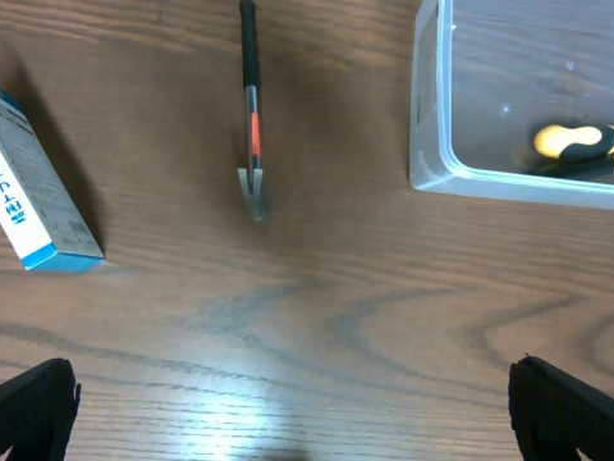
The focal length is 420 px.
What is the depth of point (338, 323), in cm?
33.0
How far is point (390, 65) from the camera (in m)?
0.36
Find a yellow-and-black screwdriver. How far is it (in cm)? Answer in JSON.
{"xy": [586, 142], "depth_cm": 34.3}
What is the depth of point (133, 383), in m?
0.31
